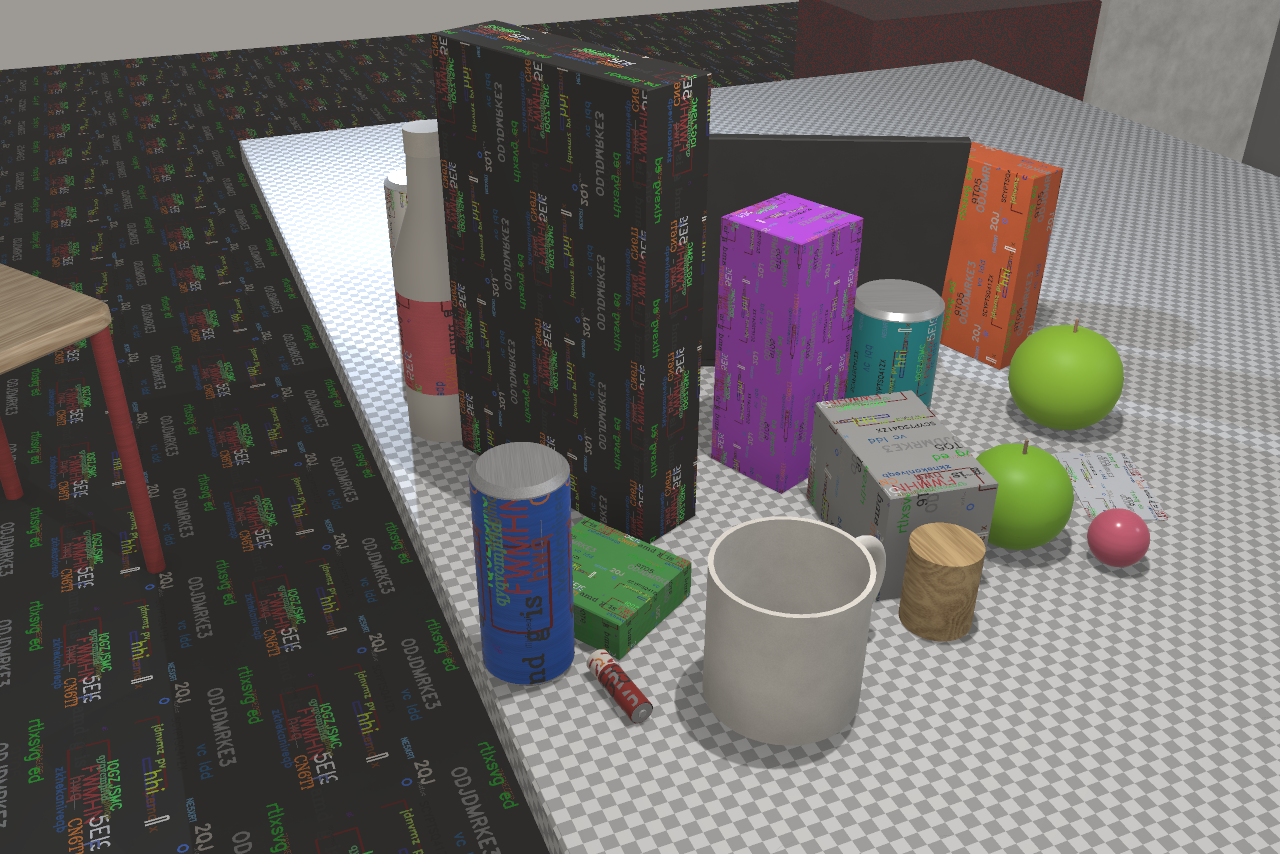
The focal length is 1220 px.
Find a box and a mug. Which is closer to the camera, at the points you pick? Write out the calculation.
Box: at (781, 332), depth: about 80.1 cm
Mug: at (784, 653), depth: about 61.8 cm
Comparison: 61.8 < 80.1
Answer: mug
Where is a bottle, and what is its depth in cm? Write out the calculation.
Position in the image: (426, 292)
Edges: (409, 122), (434, 441)
Apparent size = sqrt((434 - 409)^2 + (441 - 122)^2) = 320 px
Physical size: about 23.5 cm
Distance = focal length * physical size / apparent size = 1220 * 23.5 / 320 = 89.6 cm
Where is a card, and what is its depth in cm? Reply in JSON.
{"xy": [1110, 484], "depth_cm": 87.0}
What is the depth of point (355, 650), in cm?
180.4
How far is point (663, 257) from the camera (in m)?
0.708
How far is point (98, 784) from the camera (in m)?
1.578
